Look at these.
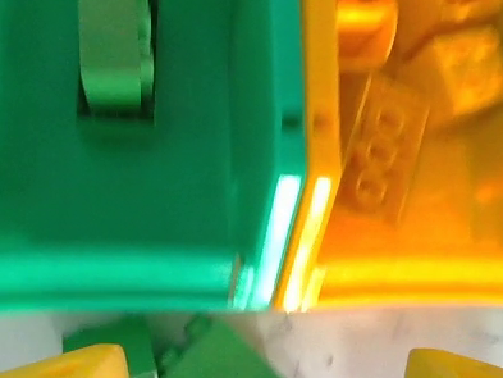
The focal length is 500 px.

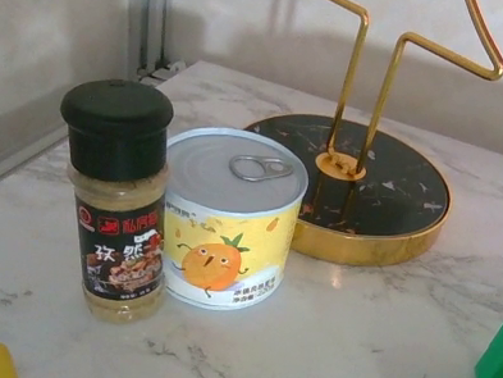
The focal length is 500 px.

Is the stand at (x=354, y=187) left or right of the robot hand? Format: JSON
{"estimate": "right"}
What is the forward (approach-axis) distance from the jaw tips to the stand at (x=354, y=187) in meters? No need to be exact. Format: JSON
{"estimate_m": 0.23}
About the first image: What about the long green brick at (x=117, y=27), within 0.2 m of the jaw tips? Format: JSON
{"estimate": true}
